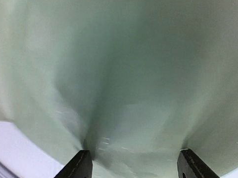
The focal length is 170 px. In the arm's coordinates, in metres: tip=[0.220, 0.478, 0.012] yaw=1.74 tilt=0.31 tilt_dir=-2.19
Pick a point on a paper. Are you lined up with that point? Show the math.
Paper: at (138, 53)
Where the gripper would land: (141, 147)
Error right in the picture ≈ -0.002 m
Error up in the picture ≈ 0.061 m
Picture right, in the arm's axes = (cos(yaw), sin(yaw)) = (cos(1.74), sin(1.74)) = (-0.168, 0.986)
Picture up, in the arm's axes = (-sin(yaw), cos(yaw)) = (-0.986, -0.168)
Move = error right × picture right + error up × picture up = -0.002 × (-0.168, 0.986) + 0.061 × (-0.986, -0.168) = (-0.060, -0.012) m
Target = tip + move = (0.220, 0.478) + (-0.060, -0.012) = (0.160, 0.466) m
Length of the move = √((-0.060)² + (-0.012)²) = 0.061 m
Lined up (within 0.02 m)? 0.061 ≥ 0.02, so no
